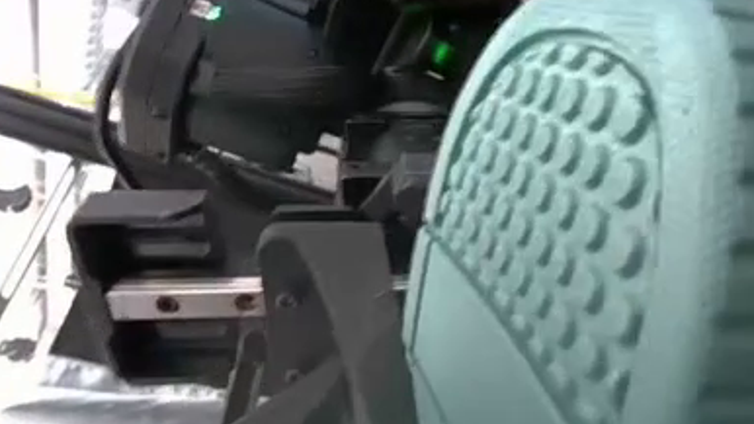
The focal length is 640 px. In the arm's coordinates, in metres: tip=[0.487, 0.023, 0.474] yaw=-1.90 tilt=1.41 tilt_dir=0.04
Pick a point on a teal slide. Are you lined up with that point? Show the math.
Teal slide: at (678, 245)
Where the gripper would land if it went straight down: (503, 386)
Offset right in the picture ≈ 0.053 m
Offset up in the picture ≈ -0.025 m (measured in the arm's xy plane; from this camera angle, the point appears above the landing spot)
Picture right, in the arm's axes = (cos(yaw), sin(yaw)) = (cos(-1.90), sin(-1.90)) = (-0.323, -0.946)
Picture up, in the arm's axes = (-sin(yaw), cos(yaw)) = (0.946, -0.323)
Move = offset right × picture right + offset up × picture up = 0.053 × (-0.323, -0.946) + (-0.025) × (0.946, -0.323) = (-0.041, -0.042) m
Target = tip + move = (0.487, 0.023) + (-0.041, -0.042) = (0.446, -0.019) m
Distance to move = √((-0.041)² + (-0.042)²) = 0.059 m
Lined up (within 0.02 m)? 0.059 ≥ 0.02, so no
